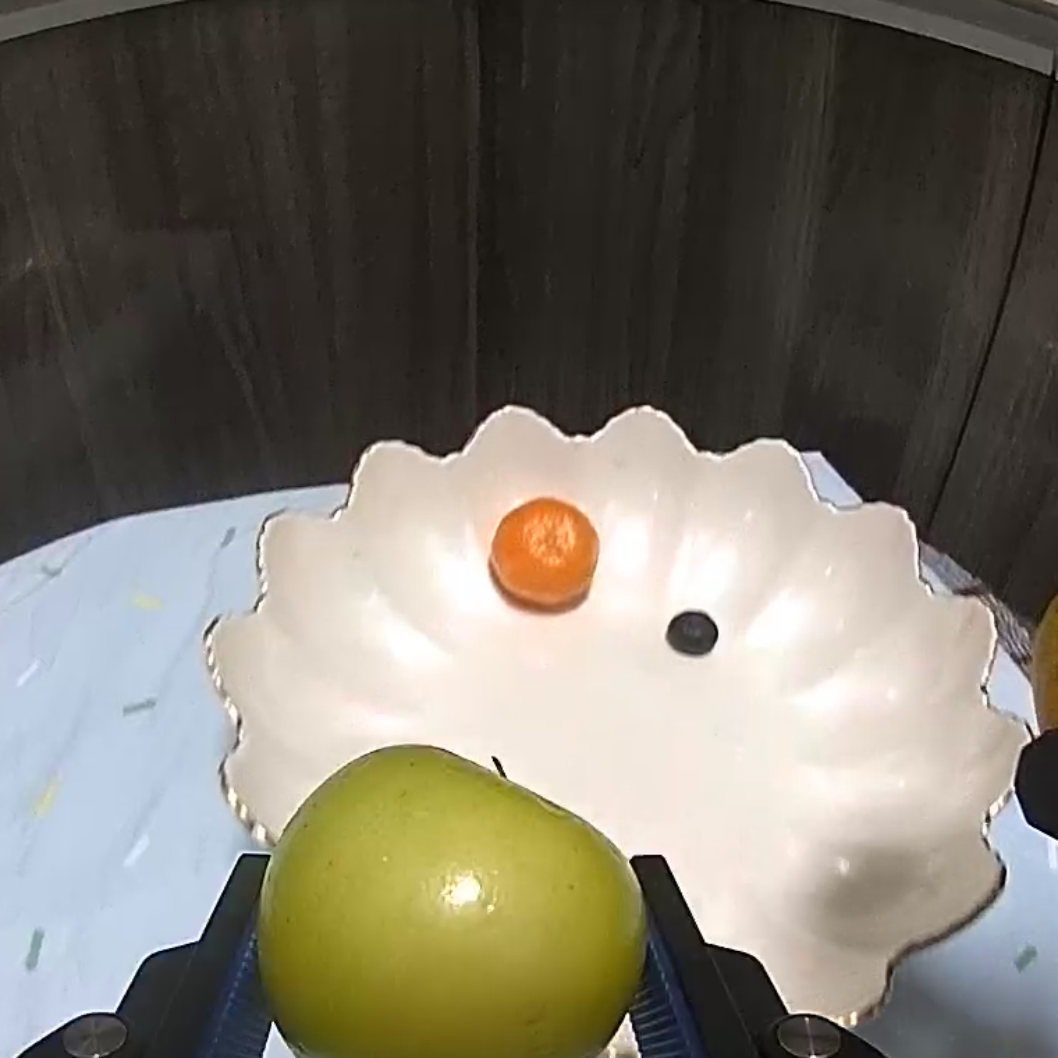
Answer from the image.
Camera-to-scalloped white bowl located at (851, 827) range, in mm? 287 millimeters
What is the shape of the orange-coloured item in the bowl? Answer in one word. Round
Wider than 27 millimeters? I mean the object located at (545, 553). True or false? true
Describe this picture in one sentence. A gripper holds a green apple in front of a scalloped white bowl that contains a small orange citrus fruit and a small dark round item, on a light tabletop.
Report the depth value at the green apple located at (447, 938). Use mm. 80 millimeters
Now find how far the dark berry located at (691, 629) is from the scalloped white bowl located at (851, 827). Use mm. 109 millimeters
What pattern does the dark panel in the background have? Wood grain
